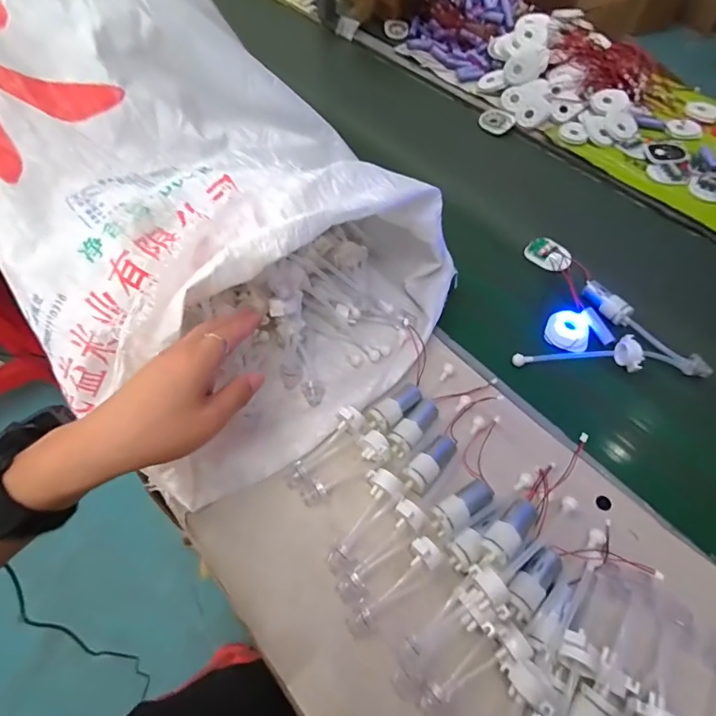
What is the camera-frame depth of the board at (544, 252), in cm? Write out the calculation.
Edge pixels: (527, 244), (569, 267)
Real size across the line of sight ≈ 6.5 cm
Apparent size = √((569 − 527)² + (267 − 244)²) = 48 px
Focal length ≈ 440 px
Depth = focal length × real size ÷ apparent size = 440 × 6.5 ÷ 48 = 59.6 cm
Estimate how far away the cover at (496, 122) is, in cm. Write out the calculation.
Edge pixels: (477, 122), (515, 122)
Real size across the line of sight ≈ 6.5 cm
Apparent size = 515 − 477 = 38 px
Depth = focal length × real size ÷ apparent size = 440 × 6.5 ÷ 38 = 75.3 cm
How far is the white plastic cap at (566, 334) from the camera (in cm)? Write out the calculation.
Edge pixels: (543, 331), (589, 331)
Real size across the line of sight ≈ 5.4 cm
Apparent size = 589 − 543 = 46 px
Depth = focal length × real size ÷ apparent size = 440 × 5.4 ÷ 46 = 51.7 cm
